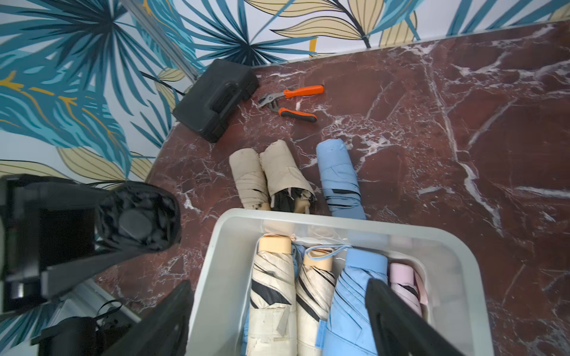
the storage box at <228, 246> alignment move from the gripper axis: 79 mm to the left, 135 mm down.
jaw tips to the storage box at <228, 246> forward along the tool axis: 160 mm.
